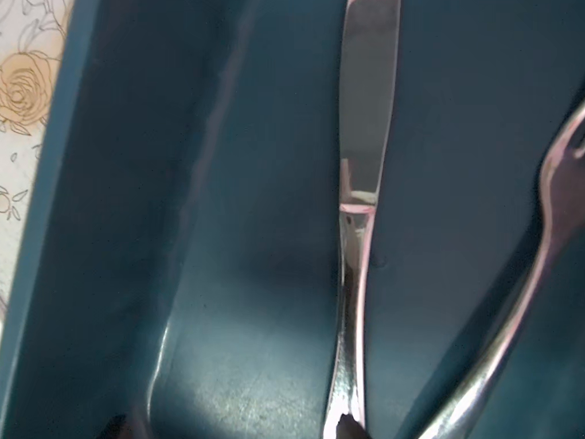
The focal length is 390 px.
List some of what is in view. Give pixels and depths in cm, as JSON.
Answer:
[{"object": "fork", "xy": [570, 206], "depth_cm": 13.2}, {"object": "dark blue bin", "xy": [77, 241], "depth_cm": 8.4}, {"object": "knife", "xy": [363, 183], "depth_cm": 13.4}]

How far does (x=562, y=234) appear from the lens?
0.132 metres

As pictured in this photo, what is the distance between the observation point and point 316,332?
0.457 ft

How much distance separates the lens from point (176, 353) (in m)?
0.143

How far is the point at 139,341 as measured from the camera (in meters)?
0.135

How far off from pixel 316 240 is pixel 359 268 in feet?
0.055

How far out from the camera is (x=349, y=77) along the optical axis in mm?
132

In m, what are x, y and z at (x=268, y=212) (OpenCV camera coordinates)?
(-0.009, -0.002, 0.137)

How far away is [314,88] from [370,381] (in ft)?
0.314

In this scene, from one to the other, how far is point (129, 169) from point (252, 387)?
0.290ft

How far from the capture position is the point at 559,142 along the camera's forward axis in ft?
0.426

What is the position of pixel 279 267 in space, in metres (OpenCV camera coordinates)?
(-0.006, 0.016, 0.138)

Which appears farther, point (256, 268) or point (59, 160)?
point (256, 268)

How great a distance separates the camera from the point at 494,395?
5.40 inches

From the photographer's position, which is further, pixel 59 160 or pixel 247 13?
pixel 247 13

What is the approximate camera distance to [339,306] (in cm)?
13.6

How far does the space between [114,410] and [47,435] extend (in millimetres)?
38
